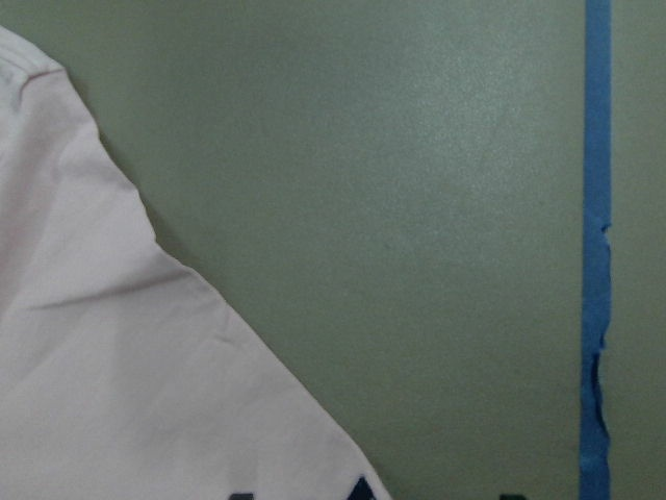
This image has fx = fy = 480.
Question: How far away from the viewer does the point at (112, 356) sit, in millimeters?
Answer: 174mm

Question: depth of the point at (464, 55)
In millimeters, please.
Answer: 193mm

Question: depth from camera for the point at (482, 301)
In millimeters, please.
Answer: 172mm

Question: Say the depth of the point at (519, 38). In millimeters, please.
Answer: 194mm

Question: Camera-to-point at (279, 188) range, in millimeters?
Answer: 185mm

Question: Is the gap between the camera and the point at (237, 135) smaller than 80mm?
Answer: No

